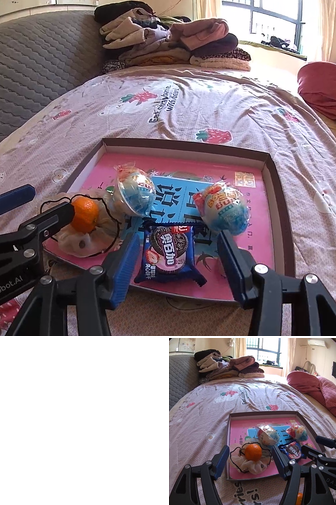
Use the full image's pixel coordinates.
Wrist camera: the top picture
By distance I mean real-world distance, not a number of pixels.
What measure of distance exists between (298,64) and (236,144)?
2781mm

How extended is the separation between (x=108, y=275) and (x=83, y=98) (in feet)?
2.239

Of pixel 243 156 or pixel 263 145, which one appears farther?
pixel 263 145

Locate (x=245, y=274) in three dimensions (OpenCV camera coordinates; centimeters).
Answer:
(3.4, 4.7, 6.5)

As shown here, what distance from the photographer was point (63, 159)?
33.2 centimetres

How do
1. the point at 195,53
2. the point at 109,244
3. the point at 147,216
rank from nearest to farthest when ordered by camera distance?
1. the point at 109,244
2. the point at 147,216
3. the point at 195,53

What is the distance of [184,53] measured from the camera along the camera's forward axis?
3.257 feet

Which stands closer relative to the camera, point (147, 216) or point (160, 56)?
point (147, 216)

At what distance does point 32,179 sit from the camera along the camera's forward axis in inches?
11.55

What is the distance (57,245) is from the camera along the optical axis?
0.188 m

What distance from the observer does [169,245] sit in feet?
0.536

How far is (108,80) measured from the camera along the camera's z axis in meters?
0.739

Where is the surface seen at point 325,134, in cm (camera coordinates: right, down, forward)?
(40.5, -10.3, 32.7)

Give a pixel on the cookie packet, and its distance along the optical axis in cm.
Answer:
(169, 251), 15.9 cm

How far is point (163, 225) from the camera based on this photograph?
183 millimetres

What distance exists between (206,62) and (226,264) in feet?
3.666

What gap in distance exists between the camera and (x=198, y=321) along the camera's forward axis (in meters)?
0.121

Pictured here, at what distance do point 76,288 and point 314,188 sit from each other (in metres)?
0.332
